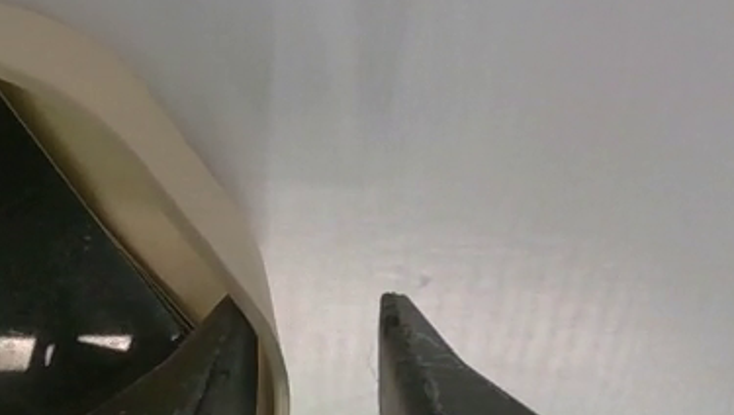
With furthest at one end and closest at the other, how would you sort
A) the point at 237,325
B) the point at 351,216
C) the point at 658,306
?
1. the point at 658,306
2. the point at 351,216
3. the point at 237,325

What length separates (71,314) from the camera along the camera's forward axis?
0.17 meters

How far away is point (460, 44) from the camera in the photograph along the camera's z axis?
162 millimetres

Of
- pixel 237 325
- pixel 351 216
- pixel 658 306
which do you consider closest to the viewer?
pixel 237 325

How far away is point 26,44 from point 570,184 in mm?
110

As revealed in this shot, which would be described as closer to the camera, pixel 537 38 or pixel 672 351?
pixel 537 38

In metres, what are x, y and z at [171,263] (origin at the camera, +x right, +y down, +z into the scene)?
(-0.040, 0.011, 0.168)

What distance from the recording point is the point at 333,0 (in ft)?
0.50

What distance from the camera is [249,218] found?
6.63 inches

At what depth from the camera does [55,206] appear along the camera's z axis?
159 mm

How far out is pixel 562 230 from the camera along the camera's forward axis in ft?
0.60

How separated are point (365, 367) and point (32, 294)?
0.07 metres

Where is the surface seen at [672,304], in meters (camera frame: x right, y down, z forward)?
(0.070, 0.022, 0.197)

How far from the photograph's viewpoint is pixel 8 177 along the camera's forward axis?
0.510ft

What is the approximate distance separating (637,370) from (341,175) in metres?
0.09

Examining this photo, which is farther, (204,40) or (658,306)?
(658,306)

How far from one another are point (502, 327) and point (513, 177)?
0.04m

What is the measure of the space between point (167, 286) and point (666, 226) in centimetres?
10.8

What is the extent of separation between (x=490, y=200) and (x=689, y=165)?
0.04 metres

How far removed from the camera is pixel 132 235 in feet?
0.54

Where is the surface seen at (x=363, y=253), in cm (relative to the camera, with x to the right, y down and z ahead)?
(-0.1, 1.0, 17.7)

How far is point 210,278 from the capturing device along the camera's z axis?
0.555 ft

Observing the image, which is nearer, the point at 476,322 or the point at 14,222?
the point at 14,222
